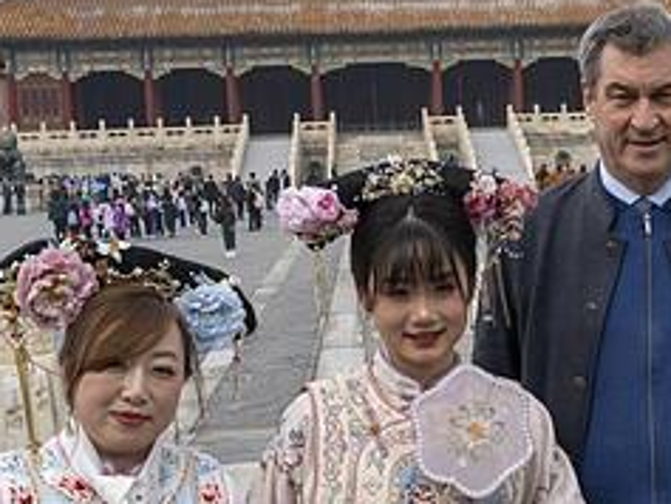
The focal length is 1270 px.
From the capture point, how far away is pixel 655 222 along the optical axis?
2282 millimetres

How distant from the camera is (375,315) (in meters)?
2.14

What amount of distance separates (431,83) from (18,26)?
1191 cm

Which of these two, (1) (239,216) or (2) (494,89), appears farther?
(2) (494,89)

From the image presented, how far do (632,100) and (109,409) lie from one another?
103 cm

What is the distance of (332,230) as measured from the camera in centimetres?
220

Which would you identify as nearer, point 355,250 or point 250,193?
point 355,250

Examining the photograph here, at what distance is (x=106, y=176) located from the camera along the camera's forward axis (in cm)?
3364

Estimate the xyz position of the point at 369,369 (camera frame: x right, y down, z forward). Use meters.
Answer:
(0.06, 0.20, 2.17)

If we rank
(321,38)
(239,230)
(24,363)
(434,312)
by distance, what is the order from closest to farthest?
(434,312), (24,363), (239,230), (321,38)

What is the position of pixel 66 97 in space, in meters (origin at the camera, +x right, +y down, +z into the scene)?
(-7.58, -4.39, 38.95)

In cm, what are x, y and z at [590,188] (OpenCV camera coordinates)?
(47, -12, 235)

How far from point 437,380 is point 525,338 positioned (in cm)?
26

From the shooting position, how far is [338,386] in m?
2.17

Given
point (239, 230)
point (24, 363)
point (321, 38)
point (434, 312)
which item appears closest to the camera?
point (434, 312)

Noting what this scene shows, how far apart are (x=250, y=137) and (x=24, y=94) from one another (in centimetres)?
665

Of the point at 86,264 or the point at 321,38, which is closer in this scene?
the point at 86,264

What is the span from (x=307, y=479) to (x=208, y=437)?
640 centimetres

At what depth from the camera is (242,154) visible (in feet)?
111

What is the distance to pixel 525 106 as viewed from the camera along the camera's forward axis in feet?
129

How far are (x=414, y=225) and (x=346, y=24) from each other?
36.9 metres

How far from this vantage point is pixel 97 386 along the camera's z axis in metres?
2.15

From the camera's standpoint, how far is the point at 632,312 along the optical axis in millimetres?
2236
